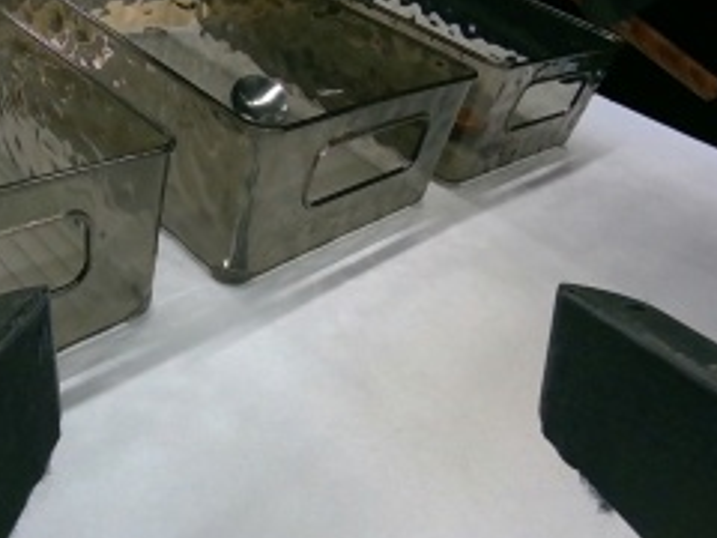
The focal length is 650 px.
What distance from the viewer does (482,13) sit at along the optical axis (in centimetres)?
51.6

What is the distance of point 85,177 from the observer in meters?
0.18

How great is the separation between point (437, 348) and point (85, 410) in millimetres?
148

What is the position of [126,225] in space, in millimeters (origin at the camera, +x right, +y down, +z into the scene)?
(-78, -15, 210)

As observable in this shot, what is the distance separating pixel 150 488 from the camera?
193 mm

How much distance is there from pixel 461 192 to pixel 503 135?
0.04m

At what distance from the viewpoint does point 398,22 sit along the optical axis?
1.279 feet

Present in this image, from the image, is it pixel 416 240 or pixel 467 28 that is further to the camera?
pixel 467 28

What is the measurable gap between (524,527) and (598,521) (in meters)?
0.03

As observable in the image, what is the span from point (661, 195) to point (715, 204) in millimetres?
41

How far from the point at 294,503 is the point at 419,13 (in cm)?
45.1

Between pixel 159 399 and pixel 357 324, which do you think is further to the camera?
pixel 357 324

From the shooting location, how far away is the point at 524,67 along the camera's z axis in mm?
369

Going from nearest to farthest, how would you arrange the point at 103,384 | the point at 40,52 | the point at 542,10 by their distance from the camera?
the point at 103,384 → the point at 40,52 → the point at 542,10

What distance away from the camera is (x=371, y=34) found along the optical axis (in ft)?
1.22

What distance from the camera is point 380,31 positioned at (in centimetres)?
36.4

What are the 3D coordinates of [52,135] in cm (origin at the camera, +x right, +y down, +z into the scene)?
(-13.0, -5.7, 26.0)

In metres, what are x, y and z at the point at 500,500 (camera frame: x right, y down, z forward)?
(0.047, 0.079, 0.231)

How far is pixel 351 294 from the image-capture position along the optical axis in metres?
0.30

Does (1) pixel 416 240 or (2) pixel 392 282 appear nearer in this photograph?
(2) pixel 392 282

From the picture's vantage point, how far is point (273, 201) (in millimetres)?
259

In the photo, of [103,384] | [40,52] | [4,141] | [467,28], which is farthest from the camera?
[467,28]

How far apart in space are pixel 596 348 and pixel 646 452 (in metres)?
0.01
